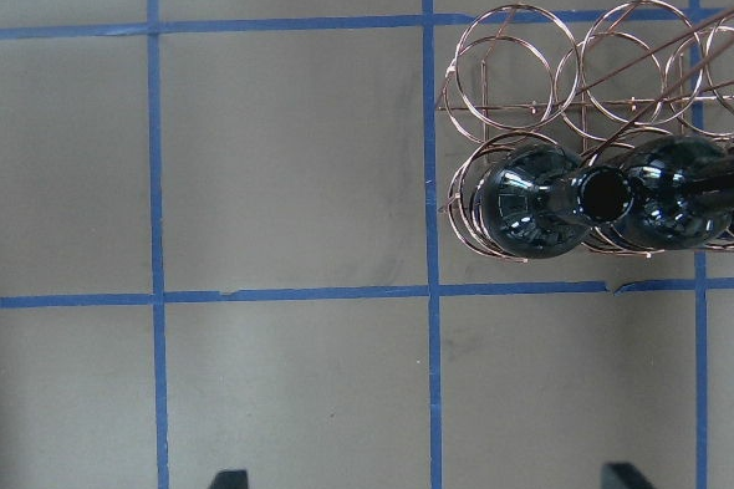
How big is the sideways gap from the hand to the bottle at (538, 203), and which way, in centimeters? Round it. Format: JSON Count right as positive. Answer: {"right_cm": 8}
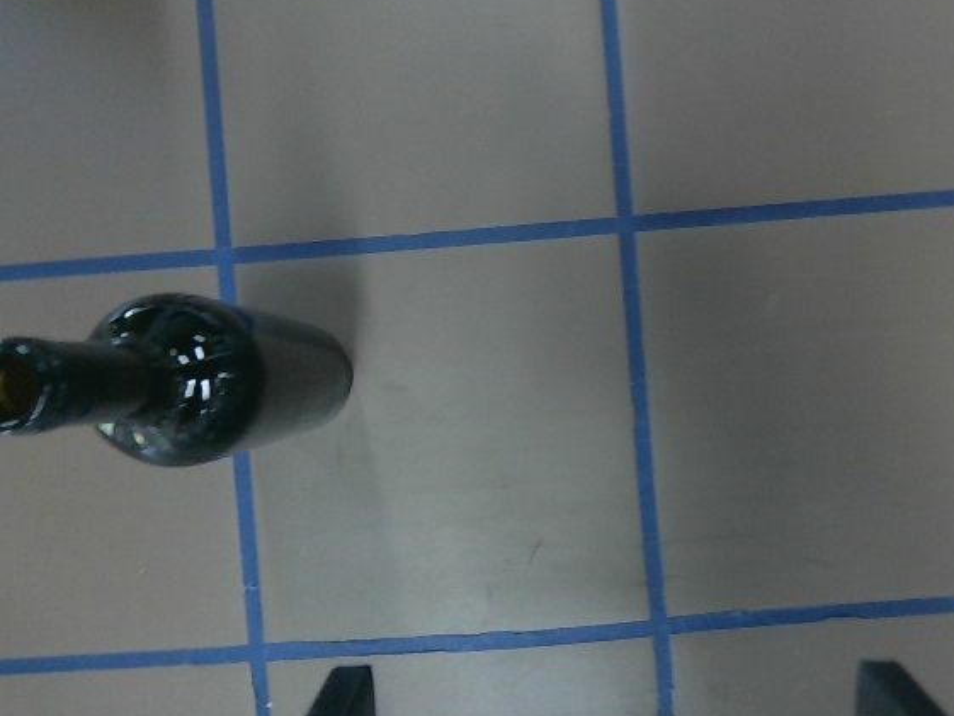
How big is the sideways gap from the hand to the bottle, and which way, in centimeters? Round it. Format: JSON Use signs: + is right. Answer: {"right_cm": -15}
